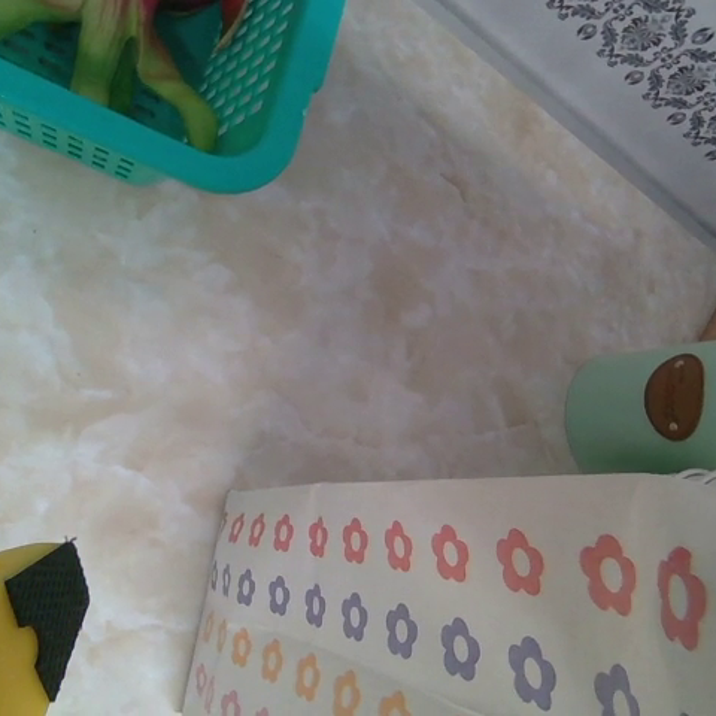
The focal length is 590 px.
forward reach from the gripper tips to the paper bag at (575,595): 17 mm
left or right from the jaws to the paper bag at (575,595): right
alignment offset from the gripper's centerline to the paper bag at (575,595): 41 mm right / 23 mm down
